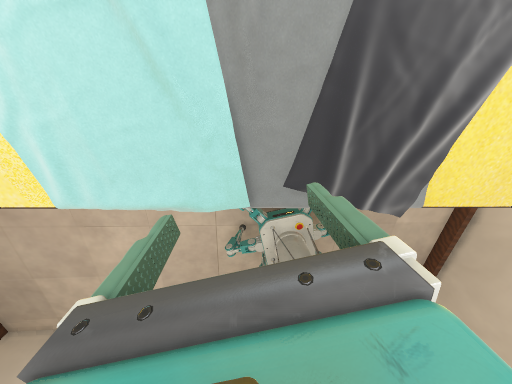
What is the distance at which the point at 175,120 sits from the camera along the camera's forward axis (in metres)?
0.312

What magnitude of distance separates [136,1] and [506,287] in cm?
215.1

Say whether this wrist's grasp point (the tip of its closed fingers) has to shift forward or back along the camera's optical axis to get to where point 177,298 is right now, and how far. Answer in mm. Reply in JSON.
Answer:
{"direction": "back", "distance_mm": 93}

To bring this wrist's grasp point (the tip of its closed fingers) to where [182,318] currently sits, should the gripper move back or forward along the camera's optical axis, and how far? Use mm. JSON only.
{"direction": "back", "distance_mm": 99}

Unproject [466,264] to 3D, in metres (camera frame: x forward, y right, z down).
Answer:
(1.360, 1.571, 0.541)

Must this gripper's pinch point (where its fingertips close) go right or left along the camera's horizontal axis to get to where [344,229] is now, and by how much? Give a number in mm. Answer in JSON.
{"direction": "right", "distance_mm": 57}

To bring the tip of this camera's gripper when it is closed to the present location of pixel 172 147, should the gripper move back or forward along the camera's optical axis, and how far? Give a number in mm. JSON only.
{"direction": "forward", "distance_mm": 176}

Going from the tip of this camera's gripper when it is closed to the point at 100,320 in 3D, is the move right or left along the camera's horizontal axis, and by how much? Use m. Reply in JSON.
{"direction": "left", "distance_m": 0.037}

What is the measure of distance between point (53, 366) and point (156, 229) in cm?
8.6

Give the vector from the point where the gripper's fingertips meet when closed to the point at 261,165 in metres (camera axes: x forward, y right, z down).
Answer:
(0.205, 0.023, -0.066)

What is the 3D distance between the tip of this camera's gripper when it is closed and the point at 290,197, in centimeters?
25.3

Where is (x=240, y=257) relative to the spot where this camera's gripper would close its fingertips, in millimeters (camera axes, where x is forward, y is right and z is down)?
(1258, -108, 492)

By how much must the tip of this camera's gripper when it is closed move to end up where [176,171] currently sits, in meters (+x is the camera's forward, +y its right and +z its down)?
(0.194, -0.139, -0.053)

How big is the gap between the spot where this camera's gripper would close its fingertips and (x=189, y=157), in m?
0.232

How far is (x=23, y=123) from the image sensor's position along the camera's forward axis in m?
0.296

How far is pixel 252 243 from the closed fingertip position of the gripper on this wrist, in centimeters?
94.6

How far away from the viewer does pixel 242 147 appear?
0.339 metres

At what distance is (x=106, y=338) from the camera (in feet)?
0.169

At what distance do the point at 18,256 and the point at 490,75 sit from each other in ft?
7.655

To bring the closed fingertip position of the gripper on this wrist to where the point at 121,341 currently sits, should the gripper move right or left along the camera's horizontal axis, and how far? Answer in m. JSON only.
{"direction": "left", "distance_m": 0.025}
